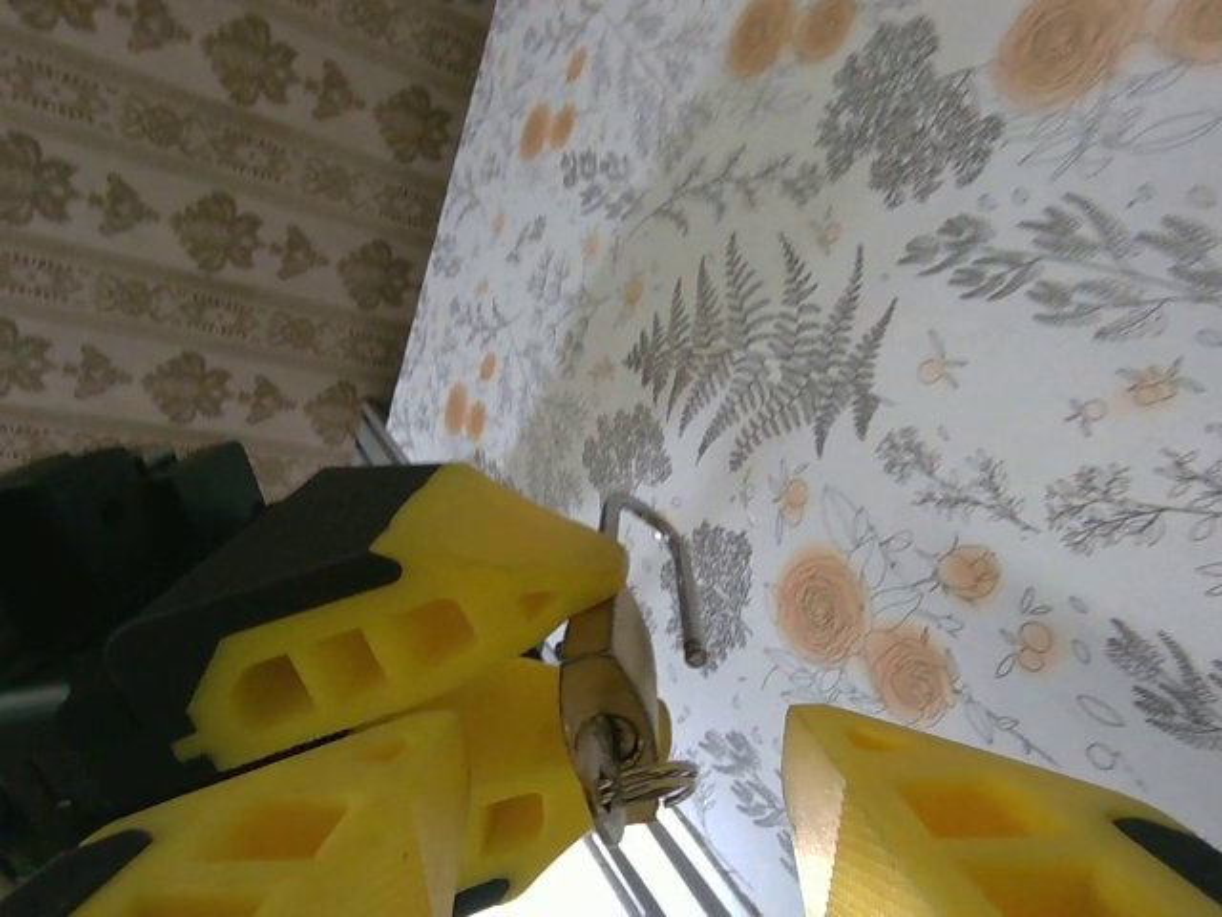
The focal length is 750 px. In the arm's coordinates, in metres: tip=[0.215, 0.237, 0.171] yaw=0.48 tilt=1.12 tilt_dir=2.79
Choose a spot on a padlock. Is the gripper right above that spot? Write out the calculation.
Padlock: at (608, 660)
Going straight down, the gripper lands at: (1143, 702)
Error right in the picture ≈ -0.008 m
Error up in the picture ≈ 0.011 m
Picture right, in the arm's axes = (cos(yaw), sin(yaw)) = (cos(0.48), sin(0.48)) = (0.887, 0.462)
Picture up, in the arm's axes = (-sin(yaw), cos(yaw)) = (-0.462, 0.887)
Move = error right × picture right + error up × picture up = -0.008 × (0.887, 0.462) + 0.011 × (-0.462, 0.887) = (-0.012, 0.006) m
New position = tip + move = (0.215, 0.237) + (-0.012, 0.006) = (0.203, 0.243) m
Distance to move = √((-0.012)² + 0.006²) = 0.013 m
Lined up (within 0.02 m)? 0.013 < 0.02, so yes
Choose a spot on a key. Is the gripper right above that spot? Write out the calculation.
Key: at (615, 755)
Going straight down, the gripper lands at: (1143, 702)
Error right in the picture ≈ -0.013 m
Error up in the picture ≈ -0.002 m
Picture right, in the arm's axes = (cos(yaw), sin(yaw)) = (cos(0.48), sin(0.48)) = (0.887, 0.462)
Picture up, in the arm's axes = (-sin(yaw), cos(yaw)) = (-0.462, 0.887)
Move = error right × picture right + error up × picture up = -0.013 × (0.887, 0.462) + (-0.002) × (-0.462, 0.887) = (-0.011, -0.008) m
New position = tip + move = (0.215, 0.237) + (-0.011, -0.008) = (0.204, 0.229) m
Distance to move = √((-0.011)² + (-0.008)²) = 0.014 m
Lined up (within 0.02 m)? 0.014 < 0.02, so yes
